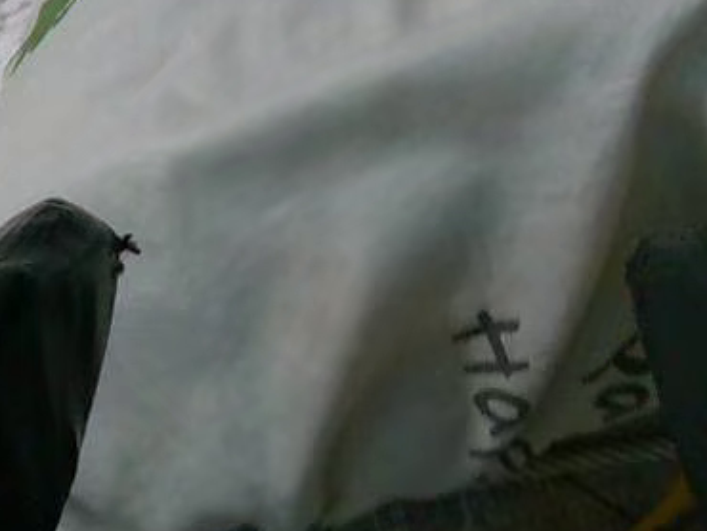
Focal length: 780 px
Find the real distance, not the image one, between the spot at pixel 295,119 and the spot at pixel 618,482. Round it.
About 15 cm apart.

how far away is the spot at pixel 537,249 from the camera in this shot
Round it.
It's roughly 17 cm from the lens.

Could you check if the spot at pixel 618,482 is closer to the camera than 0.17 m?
no

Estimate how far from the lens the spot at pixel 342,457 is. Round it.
It's 20 cm away.

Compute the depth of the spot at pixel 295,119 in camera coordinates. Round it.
19 cm, roughly.

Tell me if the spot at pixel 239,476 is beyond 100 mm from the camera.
yes

